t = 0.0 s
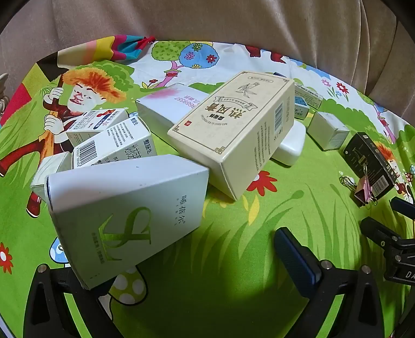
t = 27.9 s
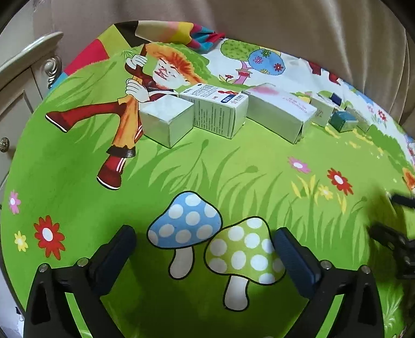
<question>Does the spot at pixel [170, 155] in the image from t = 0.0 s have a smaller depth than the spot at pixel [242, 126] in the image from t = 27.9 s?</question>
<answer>Yep</answer>
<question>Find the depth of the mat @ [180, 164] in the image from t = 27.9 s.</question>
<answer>6.0 inches</answer>
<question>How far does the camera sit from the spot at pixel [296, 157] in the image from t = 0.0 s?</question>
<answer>5.6 inches</answer>
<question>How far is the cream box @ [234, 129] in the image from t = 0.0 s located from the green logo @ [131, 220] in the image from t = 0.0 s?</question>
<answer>2.8 inches</answer>
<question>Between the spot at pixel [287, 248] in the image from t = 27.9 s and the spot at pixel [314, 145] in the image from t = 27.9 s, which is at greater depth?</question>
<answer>The spot at pixel [314, 145] in the image from t = 27.9 s</answer>
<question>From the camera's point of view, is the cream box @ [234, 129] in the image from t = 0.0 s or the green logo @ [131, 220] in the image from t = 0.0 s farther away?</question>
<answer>The cream box</answer>
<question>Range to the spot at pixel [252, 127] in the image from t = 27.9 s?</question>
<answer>7.7 inches</answer>
